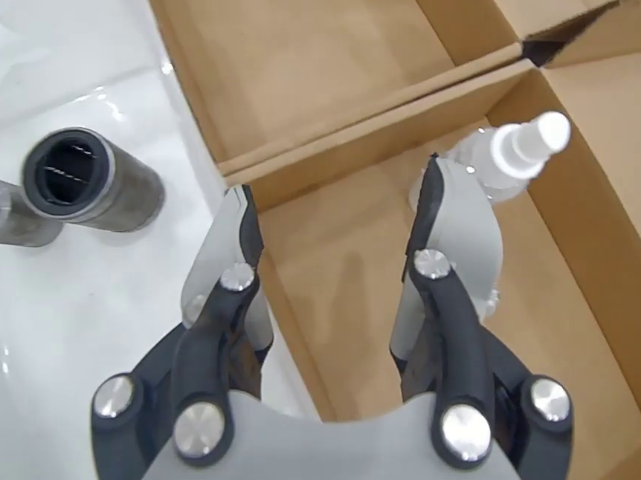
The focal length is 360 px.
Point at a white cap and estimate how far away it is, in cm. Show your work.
Pixel: (524, 147)
Endpoints: (495, 159), (570, 135)
Apparent size = √((570 − 495)² + (159 − 135)²) = 79 px
Physical size ≈ 3.2 cm
Distance = focal length × physical size / apparent size = 360 × 3.2 / 79 = 14.6 cm
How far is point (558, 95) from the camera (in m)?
0.225
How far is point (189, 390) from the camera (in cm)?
6.3
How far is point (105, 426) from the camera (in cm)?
6.3
